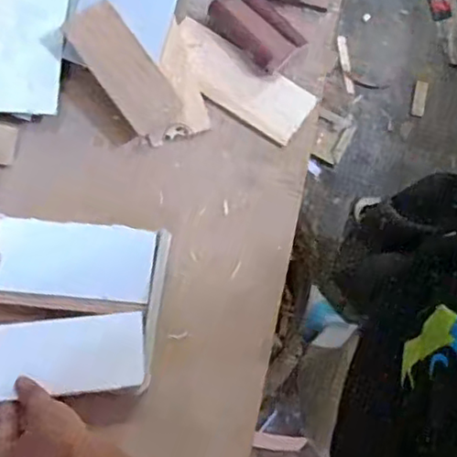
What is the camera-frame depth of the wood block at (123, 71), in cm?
67.8
